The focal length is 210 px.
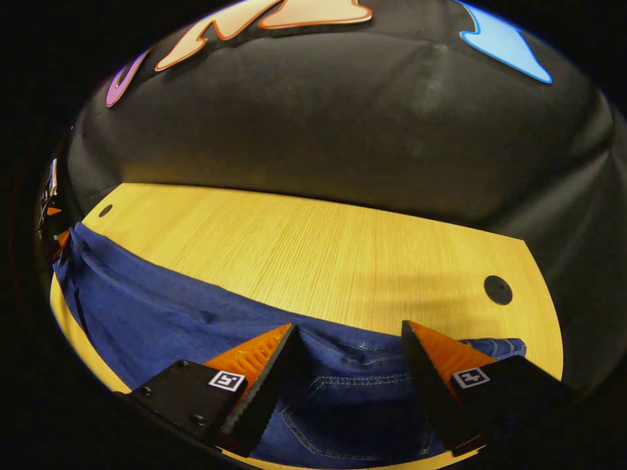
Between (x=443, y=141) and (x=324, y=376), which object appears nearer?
(x=324, y=376)

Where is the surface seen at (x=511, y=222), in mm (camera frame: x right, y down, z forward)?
(413, -36, 294)

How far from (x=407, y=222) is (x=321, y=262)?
165mm

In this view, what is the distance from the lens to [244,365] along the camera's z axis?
0.088m

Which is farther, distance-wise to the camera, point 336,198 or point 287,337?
point 336,198

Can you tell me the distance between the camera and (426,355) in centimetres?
8.5

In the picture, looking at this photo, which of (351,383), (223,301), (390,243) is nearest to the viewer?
(351,383)

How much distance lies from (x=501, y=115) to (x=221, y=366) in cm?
43.5

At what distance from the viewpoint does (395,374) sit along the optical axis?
0.406ft

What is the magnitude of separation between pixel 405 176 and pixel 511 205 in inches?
9.67

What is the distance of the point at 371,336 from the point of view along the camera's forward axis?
0.543 ft

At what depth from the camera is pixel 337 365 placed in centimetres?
13.4

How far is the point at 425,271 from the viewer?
23.5 cm

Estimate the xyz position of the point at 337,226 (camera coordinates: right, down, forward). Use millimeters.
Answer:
(36, -14, 307)

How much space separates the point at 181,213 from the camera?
32.5cm

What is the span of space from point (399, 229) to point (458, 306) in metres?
0.158

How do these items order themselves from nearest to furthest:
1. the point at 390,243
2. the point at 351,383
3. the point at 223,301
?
the point at 351,383, the point at 223,301, the point at 390,243

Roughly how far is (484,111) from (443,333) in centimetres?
34.2

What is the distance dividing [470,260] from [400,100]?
0.279 meters

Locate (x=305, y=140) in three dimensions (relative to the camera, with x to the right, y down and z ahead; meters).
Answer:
(-0.016, -0.156, 0.280)

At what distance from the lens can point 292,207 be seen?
1.129 ft

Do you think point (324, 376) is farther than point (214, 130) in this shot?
No

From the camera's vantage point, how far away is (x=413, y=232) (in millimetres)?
293
